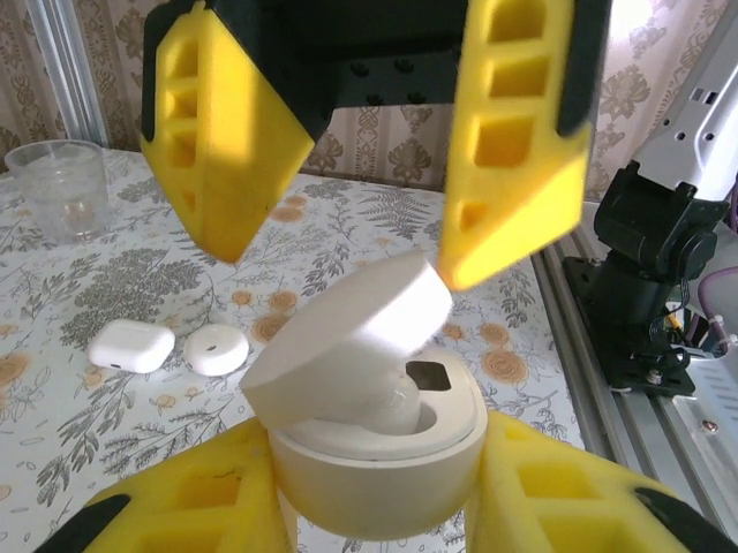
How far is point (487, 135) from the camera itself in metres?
0.089

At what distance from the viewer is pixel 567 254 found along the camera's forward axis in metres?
0.555

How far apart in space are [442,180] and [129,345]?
52.7 cm

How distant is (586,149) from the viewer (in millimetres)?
80

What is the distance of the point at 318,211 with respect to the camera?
1.934 feet

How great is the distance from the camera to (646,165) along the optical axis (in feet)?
1.173

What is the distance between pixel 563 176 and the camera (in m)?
0.082

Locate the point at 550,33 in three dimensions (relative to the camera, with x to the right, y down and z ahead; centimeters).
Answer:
(3.3, -4.5, 8.1)

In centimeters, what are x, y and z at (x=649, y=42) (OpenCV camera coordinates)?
(36.3, -30.9, 58.3)

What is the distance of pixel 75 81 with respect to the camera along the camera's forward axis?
2.268ft

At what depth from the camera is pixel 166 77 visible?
119 mm

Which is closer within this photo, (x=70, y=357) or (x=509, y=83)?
(x=509, y=83)

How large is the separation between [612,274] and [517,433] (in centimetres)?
39.7

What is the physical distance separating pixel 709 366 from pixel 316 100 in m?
0.438

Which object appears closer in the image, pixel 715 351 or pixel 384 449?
pixel 384 449

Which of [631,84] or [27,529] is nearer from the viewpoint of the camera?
[27,529]

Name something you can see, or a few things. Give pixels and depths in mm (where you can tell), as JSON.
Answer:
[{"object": "small pillow-shaped charging case", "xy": [129, 345], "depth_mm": 341}, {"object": "white rounded bud", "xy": [391, 406], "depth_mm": 68}, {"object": "clear cup", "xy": [67, 190]}, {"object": "white oval lidded case", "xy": [381, 462], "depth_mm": 64}, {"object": "round white disc", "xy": [218, 349], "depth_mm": 344}]

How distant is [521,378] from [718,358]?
206mm
